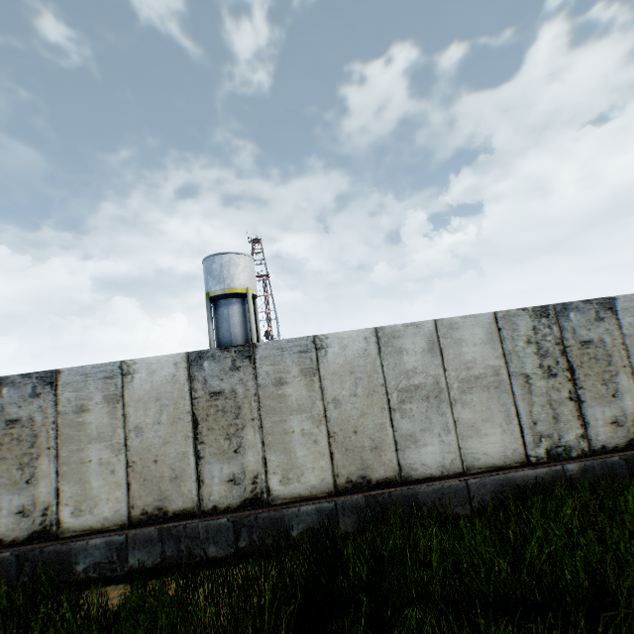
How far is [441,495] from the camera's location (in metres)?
5.78

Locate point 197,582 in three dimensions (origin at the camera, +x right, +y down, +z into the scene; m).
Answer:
(-1.89, 4.21, 5.02)

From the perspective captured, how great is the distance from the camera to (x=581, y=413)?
20.0 feet

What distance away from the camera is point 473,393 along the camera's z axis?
6109 millimetres

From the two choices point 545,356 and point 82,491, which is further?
point 545,356

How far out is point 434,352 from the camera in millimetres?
6215

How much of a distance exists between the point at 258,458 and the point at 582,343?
22.1 ft

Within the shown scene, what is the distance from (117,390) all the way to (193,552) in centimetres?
318

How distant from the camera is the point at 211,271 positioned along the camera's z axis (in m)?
24.4

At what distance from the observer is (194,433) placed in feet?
19.2

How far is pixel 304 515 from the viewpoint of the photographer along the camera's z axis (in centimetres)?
567

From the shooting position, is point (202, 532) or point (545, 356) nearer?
point (202, 532)

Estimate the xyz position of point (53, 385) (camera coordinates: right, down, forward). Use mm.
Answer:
(-4920, 1288, 5930)

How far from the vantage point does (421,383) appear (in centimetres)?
611

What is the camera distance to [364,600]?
3.78 m

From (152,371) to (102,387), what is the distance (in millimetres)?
942

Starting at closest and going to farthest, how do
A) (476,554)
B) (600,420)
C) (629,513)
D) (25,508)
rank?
(476,554)
(629,513)
(25,508)
(600,420)

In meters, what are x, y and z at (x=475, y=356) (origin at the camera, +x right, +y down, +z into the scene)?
(3.12, 0.77, 6.22)

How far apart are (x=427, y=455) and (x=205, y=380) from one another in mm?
4394

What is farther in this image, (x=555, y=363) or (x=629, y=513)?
(x=555, y=363)

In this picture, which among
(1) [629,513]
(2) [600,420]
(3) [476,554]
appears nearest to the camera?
(3) [476,554]

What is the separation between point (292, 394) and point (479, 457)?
3.69m

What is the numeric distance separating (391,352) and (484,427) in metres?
2.24
